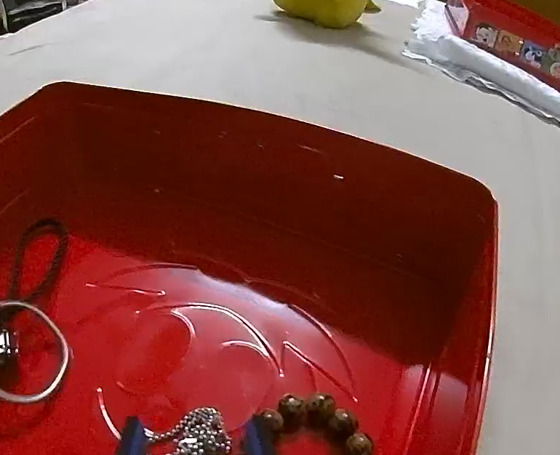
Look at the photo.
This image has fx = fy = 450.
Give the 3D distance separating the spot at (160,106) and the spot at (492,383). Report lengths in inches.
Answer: I get 8.4 inches.
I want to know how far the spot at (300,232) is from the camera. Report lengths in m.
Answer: Approximately 0.232 meters.
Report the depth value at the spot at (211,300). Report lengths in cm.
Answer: The depth is 20.7 centimeters.
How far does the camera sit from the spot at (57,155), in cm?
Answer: I'd say 25.0 centimeters.
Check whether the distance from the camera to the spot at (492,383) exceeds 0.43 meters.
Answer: no
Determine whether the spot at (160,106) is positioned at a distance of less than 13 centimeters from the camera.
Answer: no
